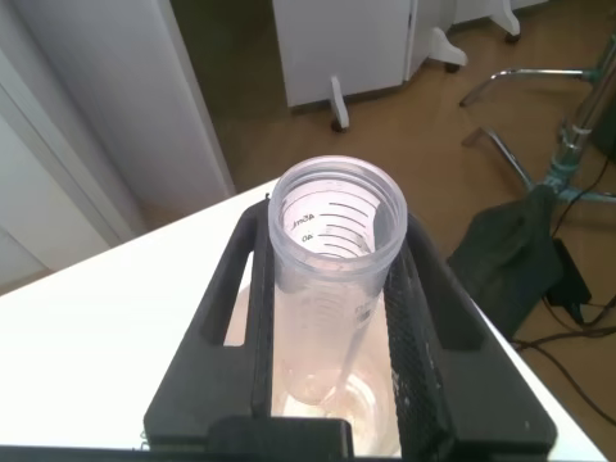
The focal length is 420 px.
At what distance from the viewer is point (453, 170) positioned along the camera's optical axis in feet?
3.991

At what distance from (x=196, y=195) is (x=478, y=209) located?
0.748 metres

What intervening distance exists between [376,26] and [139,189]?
820 millimetres

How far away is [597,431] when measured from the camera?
2.716ft

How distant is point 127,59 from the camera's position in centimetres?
77.9

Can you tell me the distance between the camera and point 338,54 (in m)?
1.271

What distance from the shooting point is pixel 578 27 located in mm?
1546

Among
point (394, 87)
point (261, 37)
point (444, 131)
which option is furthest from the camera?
point (261, 37)

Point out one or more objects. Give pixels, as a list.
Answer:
- emptied clear test tube (338, 250)

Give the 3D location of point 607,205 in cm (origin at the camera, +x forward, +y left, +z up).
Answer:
(109.4, -77.1, 6.4)

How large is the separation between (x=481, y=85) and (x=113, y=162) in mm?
1130

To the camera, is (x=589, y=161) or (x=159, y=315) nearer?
(x=159, y=315)

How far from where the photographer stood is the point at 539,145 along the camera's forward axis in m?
1.235

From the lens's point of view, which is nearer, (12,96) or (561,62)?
(12,96)

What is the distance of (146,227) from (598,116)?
3.501 feet

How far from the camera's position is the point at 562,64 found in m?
1.437

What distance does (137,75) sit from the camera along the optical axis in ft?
2.639

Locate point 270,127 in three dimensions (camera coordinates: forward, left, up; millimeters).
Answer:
(1387, 127, 343)
